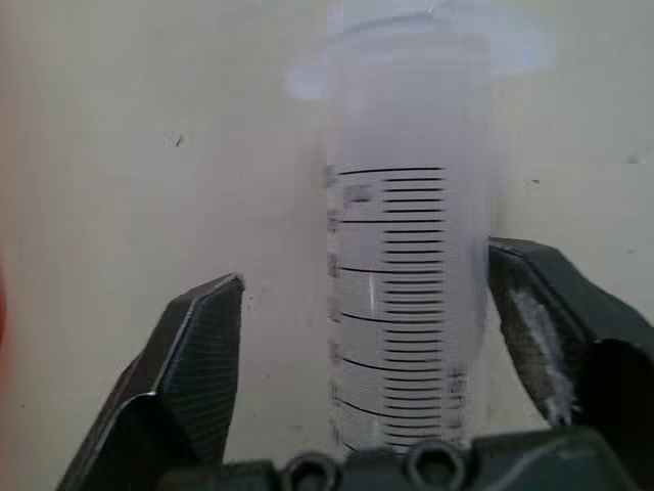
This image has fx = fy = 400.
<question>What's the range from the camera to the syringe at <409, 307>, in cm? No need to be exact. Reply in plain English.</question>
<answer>Estimated at 8 cm.</answer>
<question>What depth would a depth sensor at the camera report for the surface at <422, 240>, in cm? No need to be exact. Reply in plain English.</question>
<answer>Roughly 8 cm.</answer>
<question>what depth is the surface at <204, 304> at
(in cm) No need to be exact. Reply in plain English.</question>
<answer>The camera is 8 cm from the surface at <204, 304>.</answer>
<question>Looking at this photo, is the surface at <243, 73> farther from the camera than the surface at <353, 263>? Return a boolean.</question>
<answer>True</answer>
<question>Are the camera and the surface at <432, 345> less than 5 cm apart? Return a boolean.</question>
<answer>False</answer>
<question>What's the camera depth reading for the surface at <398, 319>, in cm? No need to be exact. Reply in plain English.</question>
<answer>Depth: 9 cm.</answer>
